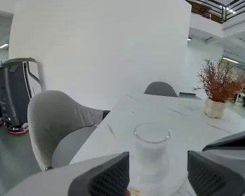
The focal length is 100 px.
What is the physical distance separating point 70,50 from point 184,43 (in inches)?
72.56

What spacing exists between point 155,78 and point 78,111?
1139 millimetres

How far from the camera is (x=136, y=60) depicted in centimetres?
145.8

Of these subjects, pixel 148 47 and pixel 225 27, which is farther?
pixel 225 27

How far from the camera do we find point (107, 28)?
1469 millimetres

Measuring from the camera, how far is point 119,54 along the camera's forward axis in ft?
4.958

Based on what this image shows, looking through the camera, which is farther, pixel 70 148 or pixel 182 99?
pixel 182 99

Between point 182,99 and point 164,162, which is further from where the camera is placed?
point 182,99

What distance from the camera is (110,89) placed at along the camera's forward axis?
5.615 feet

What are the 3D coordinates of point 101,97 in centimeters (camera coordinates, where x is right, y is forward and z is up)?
(-35.1, 180.5, 0.6)

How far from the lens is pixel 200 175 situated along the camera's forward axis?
0.052 meters

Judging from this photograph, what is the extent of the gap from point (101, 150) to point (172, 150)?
0.546 feet

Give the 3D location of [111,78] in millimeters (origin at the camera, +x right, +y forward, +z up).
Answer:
(-181, 1655, 302)

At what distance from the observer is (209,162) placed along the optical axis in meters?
0.046

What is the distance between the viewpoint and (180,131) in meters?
0.276

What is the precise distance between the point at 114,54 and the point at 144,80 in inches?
23.83

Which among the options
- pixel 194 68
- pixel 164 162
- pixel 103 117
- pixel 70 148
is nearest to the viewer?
pixel 164 162

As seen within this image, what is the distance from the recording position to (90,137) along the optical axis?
0.272 metres

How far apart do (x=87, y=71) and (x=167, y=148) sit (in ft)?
5.810

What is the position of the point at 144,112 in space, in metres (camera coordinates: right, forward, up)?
(0.091, 0.425, -0.062)

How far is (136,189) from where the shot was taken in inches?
5.15

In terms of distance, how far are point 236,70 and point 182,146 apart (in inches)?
248.04

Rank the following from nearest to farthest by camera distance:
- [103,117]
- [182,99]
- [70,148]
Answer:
[70,148]
[182,99]
[103,117]
